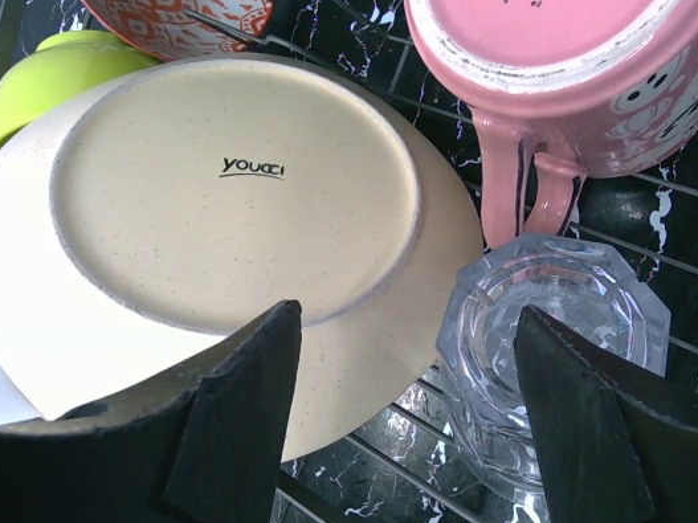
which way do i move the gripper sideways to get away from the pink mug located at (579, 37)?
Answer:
left
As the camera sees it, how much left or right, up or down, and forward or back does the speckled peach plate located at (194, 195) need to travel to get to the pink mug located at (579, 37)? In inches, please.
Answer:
right by 4.7 in, up by 1.2 in, back by 2.7 in
